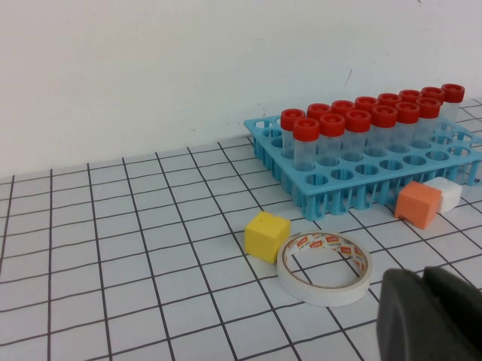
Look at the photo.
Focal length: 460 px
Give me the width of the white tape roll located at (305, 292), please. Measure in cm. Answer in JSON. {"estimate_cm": 9.0}
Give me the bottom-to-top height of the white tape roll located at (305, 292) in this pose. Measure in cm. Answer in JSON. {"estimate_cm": 1.8}
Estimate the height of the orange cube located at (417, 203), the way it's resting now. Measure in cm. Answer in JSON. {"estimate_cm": 3.8}
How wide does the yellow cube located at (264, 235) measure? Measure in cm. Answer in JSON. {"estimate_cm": 3.8}
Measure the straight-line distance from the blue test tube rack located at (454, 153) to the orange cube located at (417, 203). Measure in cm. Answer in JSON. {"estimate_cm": 13.1}
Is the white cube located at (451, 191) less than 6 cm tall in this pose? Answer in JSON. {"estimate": true}
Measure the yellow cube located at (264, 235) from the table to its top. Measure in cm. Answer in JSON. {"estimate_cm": 3.6}
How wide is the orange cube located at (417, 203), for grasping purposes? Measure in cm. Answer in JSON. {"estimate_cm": 4.4}
